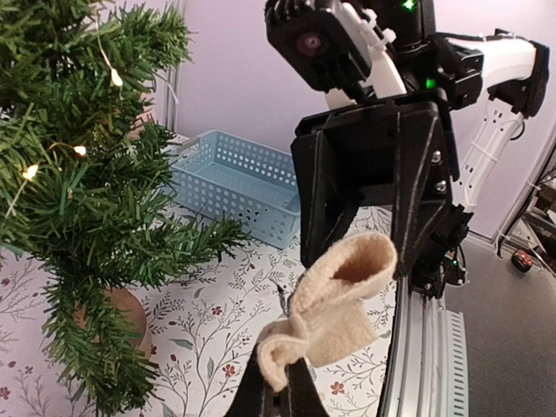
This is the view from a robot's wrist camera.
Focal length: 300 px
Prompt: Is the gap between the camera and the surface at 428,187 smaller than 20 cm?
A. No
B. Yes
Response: B.

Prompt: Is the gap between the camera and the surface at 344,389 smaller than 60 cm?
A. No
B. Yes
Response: B.

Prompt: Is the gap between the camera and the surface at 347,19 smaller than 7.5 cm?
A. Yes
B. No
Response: B.

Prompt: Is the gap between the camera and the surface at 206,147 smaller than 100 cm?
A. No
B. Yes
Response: B.

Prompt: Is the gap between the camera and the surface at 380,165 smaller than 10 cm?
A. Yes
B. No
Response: B.

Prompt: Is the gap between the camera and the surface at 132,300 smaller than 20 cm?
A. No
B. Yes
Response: A.

